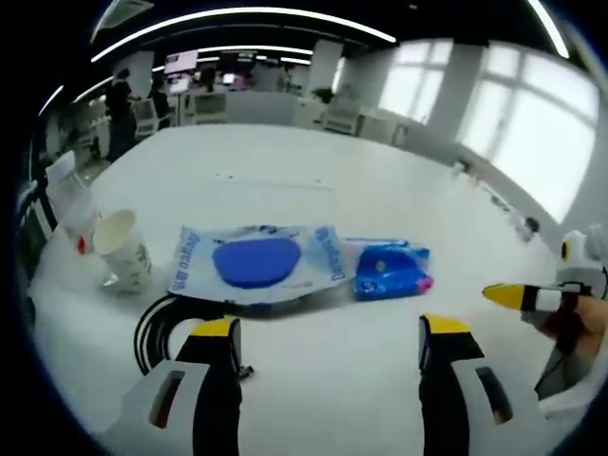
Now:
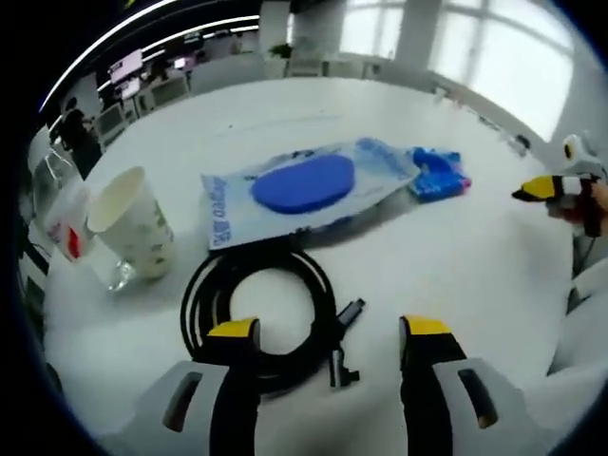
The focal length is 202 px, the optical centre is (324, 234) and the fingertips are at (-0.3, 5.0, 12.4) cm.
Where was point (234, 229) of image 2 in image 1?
[188, 282]
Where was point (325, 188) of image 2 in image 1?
[265, 271]
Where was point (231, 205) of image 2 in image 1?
[195, 261]
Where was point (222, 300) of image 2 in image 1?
[165, 329]
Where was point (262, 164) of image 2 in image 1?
[233, 231]
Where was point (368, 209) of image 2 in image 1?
[289, 301]
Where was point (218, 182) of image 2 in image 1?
[193, 238]
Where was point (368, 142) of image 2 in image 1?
[326, 231]
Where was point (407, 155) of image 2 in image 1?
[356, 253]
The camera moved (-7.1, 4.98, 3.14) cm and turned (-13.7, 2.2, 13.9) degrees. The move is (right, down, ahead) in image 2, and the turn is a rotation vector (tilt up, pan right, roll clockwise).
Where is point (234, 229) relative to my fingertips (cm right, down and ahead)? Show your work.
In image 1: (188, 282)
Lens distortion: too large to triangulate
Estimated depth ≈ 16.0 cm
Right of the camera ≈ -7.7 cm
Down from the camera ≈ -0.4 cm
From the fingertips = (right, down, depth) − fingertips = (-7.7, -0.4, 16.0) − (-0.3, 5.0, 12.4) = (-7.4, -5.4, 3.6) cm
Would the fingertips close on that exact spot? no
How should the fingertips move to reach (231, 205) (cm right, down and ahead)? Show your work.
In image 1: (195, 261)
Lens distortion: too large to triangulate
Estimated depth ≈ 17.6 cm
Right of the camera ≈ -8.9 cm
Down from the camera ≈ -2.7 cm
From the fingertips = (right, down, depth) − fingertips = (-8.9, -2.7, 17.6) − (-0.3, 5.0, 12.4) = (-8.6, -7.7, 5.2) cm
Would the fingertips close on that exact spot? no
